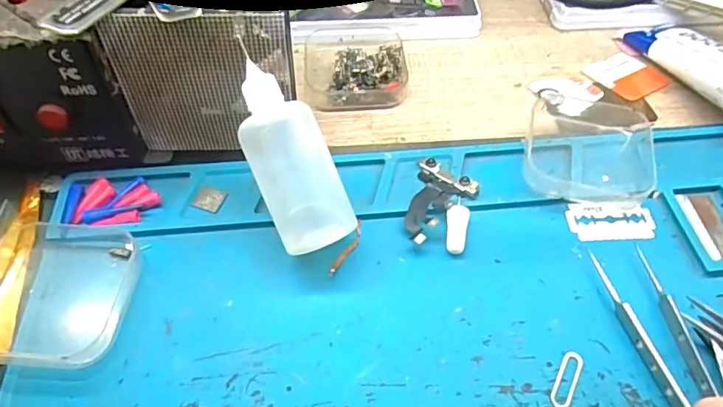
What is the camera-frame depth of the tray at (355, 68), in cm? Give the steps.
Edges: (304, 68), (408, 68)
True size across the line of sight ≈ 6.5 cm
Apparent size = 408 − 304 = 104 px
Focal length ≈ 510 px
Depth = focal length × true size / apparent size = 510 × 6.5 / 104 = 31.9 cm
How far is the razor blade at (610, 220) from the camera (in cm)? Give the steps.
Edges: (567, 222), (655, 222)
True size across the line of sight ≈ 4.4 cm
Apparent size = 655 − 567 = 88 px
Depth = focal length × true size / apparent size = 510 × 4.4 / 88 = 25.5 cm
